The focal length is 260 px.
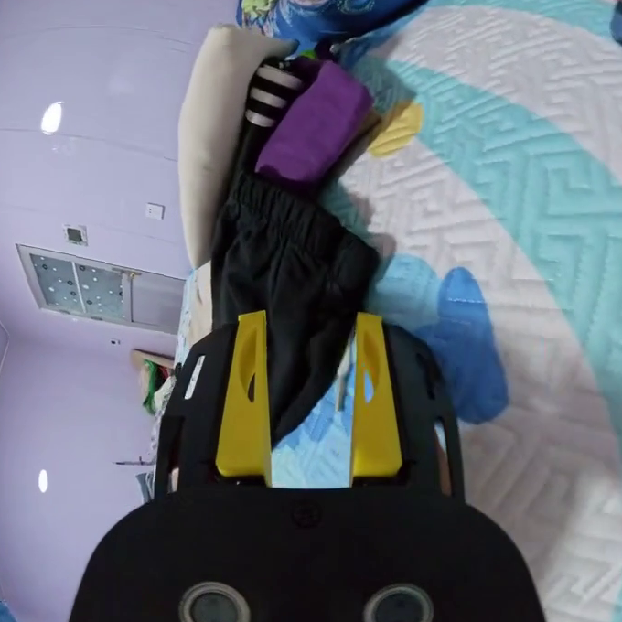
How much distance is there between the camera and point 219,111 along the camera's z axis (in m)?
0.195

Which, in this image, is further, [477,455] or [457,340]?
[457,340]

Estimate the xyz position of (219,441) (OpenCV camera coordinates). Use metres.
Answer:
(-0.026, 0.036, 0.065)

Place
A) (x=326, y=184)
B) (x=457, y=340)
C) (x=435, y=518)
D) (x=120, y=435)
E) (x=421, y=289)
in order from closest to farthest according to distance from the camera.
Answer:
1. (x=435, y=518)
2. (x=457, y=340)
3. (x=421, y=289)
4. (x=326, y=184)
5. (x=120, y=435)

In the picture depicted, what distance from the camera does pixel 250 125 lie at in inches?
8.55

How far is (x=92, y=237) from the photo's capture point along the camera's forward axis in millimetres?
1257

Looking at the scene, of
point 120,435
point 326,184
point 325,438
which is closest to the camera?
point 325,438

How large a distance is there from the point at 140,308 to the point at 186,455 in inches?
92.21

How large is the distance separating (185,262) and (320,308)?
1.710 meters

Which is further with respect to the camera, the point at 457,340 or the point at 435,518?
the point at 457,340

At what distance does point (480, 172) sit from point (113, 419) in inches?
128.77

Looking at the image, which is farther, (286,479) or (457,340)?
(286,479)

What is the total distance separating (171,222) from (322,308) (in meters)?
1.496

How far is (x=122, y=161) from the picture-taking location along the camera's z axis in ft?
3.151

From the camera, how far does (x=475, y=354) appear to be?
103 millimetres

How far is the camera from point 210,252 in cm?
33.7

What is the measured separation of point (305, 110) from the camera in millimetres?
193

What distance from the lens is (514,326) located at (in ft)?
0.295

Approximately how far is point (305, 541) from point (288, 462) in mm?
196

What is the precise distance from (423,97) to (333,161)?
0.307 ft

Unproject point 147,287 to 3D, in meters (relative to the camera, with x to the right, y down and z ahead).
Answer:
(-1.241, -0.183, 1.744)

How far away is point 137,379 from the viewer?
253.2cm

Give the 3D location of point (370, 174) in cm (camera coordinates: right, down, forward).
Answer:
(4.8, -11.1, 19.1)
